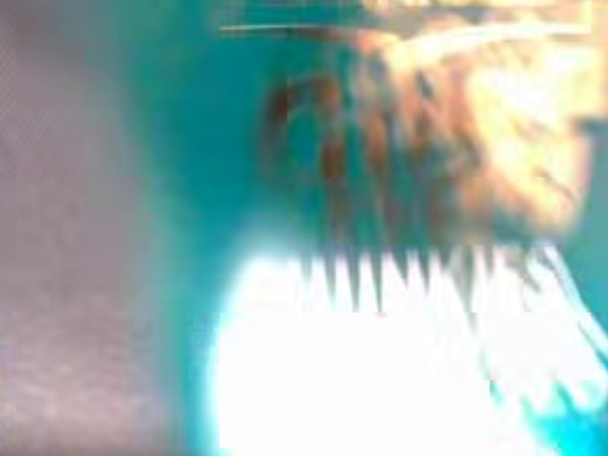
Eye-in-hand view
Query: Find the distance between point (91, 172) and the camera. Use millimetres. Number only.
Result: 150
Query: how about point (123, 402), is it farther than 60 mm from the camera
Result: Yep.
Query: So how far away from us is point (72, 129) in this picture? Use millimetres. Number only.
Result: 147
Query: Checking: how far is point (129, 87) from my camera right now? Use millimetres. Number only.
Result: 148
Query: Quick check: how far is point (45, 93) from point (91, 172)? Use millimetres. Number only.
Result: 17
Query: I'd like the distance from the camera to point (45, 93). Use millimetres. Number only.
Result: 145
